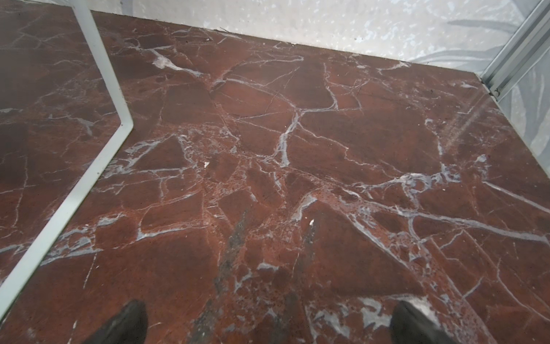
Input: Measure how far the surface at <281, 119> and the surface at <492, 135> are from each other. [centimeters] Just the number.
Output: 25
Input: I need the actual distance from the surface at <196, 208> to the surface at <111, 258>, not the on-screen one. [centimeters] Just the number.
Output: 6
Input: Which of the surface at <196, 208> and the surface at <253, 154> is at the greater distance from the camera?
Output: surface at <253, 154>
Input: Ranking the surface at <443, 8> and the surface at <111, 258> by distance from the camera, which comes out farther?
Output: surface at <443, 8>
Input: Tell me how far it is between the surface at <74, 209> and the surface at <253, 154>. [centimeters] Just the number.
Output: 14
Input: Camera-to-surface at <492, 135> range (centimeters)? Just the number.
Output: 30
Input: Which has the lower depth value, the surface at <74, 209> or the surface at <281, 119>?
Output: surface at <74, 209>
